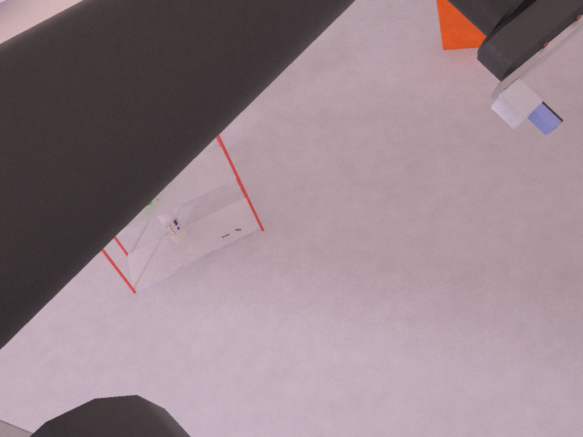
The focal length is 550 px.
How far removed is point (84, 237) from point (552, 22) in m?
0.361

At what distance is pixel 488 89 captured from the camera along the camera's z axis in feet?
7.744

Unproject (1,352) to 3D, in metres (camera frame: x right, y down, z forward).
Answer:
(-1.093, 0.507, 2.083)

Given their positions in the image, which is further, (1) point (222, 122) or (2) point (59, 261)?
(1) point (222, 122)

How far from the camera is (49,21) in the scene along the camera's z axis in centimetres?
19.5

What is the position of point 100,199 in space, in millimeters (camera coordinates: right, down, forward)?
(-60, -6, 174)

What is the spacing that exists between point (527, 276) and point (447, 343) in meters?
0.325

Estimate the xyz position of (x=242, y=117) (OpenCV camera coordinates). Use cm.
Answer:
(-25.3, -51.9, 283.7)

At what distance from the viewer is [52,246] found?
16.0 cm

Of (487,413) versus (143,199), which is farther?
(487,413)

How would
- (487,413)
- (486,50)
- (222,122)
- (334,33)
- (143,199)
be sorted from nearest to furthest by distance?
(143,199)
(222,122)
(486,50)
(487,413)
(334,33)

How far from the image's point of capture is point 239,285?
1.959 meters

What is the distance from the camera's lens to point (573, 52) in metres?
2.366

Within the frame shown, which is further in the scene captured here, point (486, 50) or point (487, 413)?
point (487, 413)

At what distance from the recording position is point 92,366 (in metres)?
1.888

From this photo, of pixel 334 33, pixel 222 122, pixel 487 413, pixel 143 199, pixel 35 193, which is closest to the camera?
pixel 35 193

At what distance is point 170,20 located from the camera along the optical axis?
204mm

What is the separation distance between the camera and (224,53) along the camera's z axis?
0.219 meters

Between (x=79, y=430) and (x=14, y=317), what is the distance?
3.74 inches

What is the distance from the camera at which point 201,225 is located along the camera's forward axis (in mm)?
2254

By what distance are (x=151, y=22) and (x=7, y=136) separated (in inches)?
2.83

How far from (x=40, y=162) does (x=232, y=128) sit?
105.41 inches
